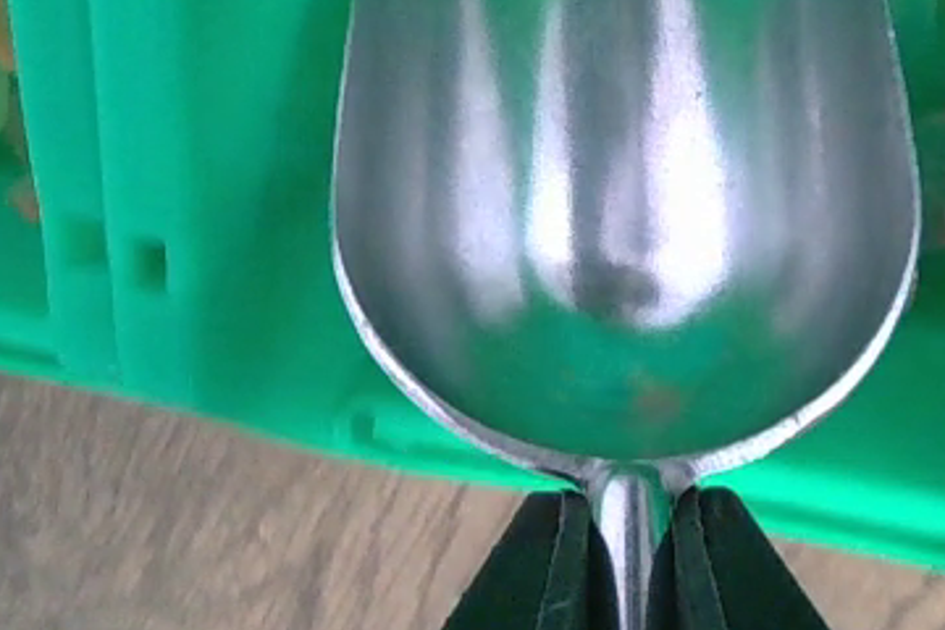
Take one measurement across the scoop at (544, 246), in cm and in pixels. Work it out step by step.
Physical size ≈ 5.5 cm
Edge pixels: (334, 246), (914, 246)
Apparent size = 914 − 334 = 580 px
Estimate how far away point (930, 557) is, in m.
0.146
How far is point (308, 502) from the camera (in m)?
0.222
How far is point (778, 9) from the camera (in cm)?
11.9
